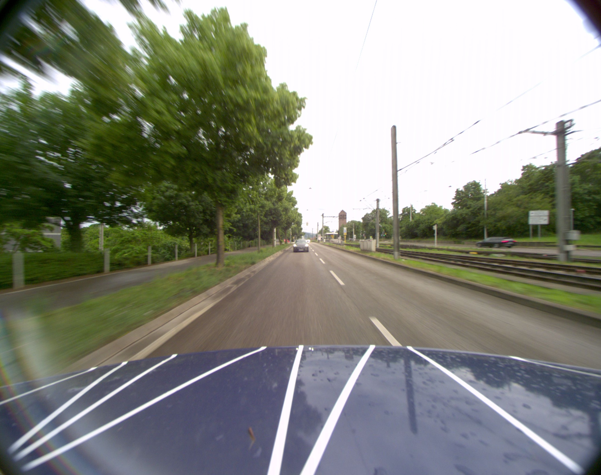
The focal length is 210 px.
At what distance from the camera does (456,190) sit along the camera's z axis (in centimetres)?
5181

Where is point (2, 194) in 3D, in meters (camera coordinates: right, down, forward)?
(-12.18, -1.85, 8.59)

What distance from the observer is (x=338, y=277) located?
28.5 ft

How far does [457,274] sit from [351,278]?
3.70m

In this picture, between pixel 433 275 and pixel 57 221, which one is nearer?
pixel 433 275

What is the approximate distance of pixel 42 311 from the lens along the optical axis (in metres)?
4.23

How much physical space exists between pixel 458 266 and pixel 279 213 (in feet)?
64.2

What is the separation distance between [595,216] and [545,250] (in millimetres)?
23157

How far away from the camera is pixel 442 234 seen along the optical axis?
47398 mm

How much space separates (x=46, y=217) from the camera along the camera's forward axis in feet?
32.2

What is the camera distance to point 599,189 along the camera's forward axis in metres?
32.6

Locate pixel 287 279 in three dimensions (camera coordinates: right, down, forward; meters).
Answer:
(-0.59, 1.61, 8.63)

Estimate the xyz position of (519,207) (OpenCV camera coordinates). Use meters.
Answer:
(34.64, -5.20, 33.50)

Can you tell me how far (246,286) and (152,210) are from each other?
1403 cm

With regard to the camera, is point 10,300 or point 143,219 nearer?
point 10,300

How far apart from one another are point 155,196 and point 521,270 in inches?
878

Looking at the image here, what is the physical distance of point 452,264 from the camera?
11217 millimetres

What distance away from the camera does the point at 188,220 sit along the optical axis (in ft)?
54.2

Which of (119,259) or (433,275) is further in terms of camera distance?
(119,259)

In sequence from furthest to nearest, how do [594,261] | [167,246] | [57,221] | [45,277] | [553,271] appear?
[167,246] → [594,261] → [57,221] → [553,271] → [45,277]

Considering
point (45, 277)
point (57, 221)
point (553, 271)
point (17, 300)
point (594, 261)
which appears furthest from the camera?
point (594, 261)

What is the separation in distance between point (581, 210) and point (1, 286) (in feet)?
190

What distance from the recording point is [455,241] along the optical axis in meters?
39.5
